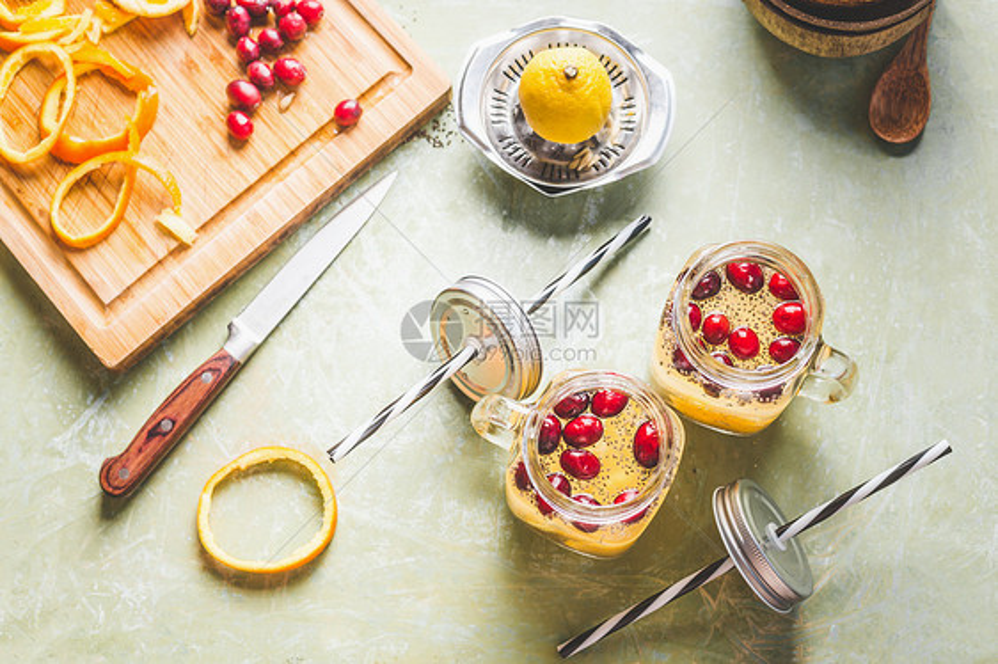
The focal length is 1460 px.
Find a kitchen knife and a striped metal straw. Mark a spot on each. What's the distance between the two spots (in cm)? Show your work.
Kitchen knife: at (238, 343), depth: about 78.4 cm
Striped metal straw: at (473, 350), depth: about 75.5 cm
Offset in the image plane: about 12.7 cm
Depth offset = 78.4 - 75.5 = 2.9 cm
Total distance = sqrt(offset in the image plane^2 + depth offset^2) = sqrt(12.7^2 + 2.9^2) = 13.0 cm
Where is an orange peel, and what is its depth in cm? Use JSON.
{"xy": [295, 554], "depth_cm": 77.3}
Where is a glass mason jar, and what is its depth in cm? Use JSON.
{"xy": [586, 458], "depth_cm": 71.5}
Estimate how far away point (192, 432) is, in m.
0.789
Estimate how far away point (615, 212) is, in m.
0.813
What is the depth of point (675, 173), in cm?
81.8
